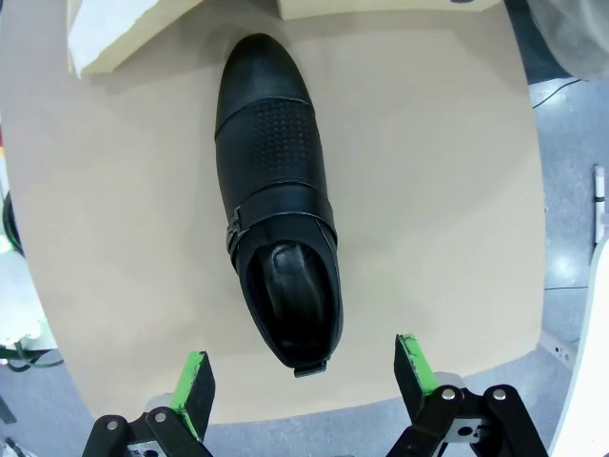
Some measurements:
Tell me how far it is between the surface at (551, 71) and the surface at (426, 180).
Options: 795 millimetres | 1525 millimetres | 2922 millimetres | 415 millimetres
415 millimetres

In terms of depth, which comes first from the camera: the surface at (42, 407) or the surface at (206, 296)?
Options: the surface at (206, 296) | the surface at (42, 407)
the surface at (206, 296)

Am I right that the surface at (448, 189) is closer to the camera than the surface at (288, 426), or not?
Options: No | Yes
Yes

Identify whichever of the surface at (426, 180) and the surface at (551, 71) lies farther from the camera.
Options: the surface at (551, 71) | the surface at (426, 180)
the surface at (551, 71)

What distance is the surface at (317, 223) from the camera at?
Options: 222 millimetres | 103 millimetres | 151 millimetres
222 millimetres

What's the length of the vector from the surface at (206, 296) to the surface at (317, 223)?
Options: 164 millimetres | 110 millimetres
164 millimetres

